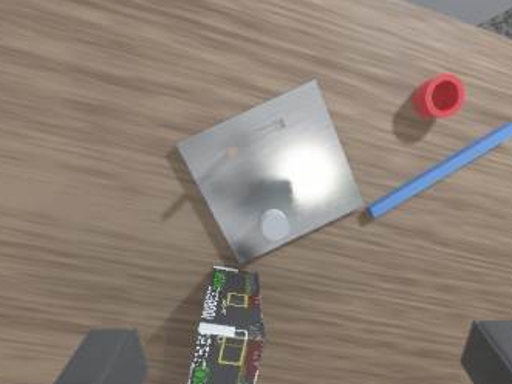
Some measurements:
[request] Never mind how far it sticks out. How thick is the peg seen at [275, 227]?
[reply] 20 mm
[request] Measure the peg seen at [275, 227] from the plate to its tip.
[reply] 20 mm
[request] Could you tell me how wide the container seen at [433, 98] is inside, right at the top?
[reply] 22 mm
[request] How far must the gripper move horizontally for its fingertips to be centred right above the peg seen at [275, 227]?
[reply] 11 mm
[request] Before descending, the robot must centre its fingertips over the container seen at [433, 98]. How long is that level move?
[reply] 164 mm
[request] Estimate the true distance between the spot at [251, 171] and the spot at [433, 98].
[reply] 159 mm
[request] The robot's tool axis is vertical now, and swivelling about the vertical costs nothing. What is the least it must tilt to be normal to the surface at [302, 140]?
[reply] 0 deg
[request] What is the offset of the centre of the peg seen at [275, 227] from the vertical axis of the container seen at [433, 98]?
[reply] 163 mm
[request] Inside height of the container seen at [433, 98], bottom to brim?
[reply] 16 mm
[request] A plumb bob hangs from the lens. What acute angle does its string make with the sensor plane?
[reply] 82 deg
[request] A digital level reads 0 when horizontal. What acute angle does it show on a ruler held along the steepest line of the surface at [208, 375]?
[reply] 0 deg
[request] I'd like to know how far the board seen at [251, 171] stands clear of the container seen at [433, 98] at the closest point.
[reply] 69 mm
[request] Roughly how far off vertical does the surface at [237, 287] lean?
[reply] 0 deg
